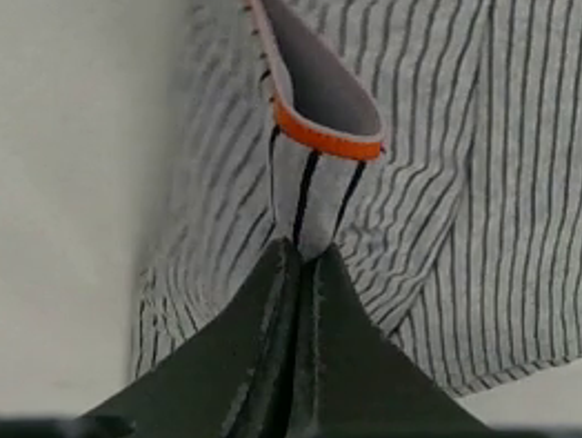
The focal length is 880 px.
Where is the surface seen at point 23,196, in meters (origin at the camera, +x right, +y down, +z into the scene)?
(-0.082, -0.007, 0.275)

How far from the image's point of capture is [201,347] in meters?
0.097

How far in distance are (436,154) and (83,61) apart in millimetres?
118

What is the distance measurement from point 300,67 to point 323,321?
0.061m

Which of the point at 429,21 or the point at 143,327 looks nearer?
the point at 429,21

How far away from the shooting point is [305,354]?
95 millimetres

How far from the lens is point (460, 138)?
11.42 inches

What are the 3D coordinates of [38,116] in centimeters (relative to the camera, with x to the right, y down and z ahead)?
(-7.3, -3.0, 25.6)

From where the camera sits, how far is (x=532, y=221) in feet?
1.057

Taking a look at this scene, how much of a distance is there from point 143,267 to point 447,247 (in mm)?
110

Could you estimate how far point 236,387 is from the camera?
0.085 m

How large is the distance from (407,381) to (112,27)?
17.8 centimetres

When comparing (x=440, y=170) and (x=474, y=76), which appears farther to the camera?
(x=440, y=170)

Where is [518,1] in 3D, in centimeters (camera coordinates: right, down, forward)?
(6.8, -6.5, 25.4)

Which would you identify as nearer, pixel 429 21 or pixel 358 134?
pixel 358 134

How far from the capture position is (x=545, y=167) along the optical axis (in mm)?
305

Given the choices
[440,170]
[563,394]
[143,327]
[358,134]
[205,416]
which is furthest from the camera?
[563,394]

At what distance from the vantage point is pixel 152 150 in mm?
273

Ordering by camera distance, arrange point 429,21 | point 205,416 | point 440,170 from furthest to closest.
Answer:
point 440,170, point 429,21, point 205,416

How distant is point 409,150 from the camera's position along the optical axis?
286mm

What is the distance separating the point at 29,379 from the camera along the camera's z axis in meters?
0.335

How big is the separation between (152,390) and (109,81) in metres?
0.179

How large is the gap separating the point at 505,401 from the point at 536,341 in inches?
2.22
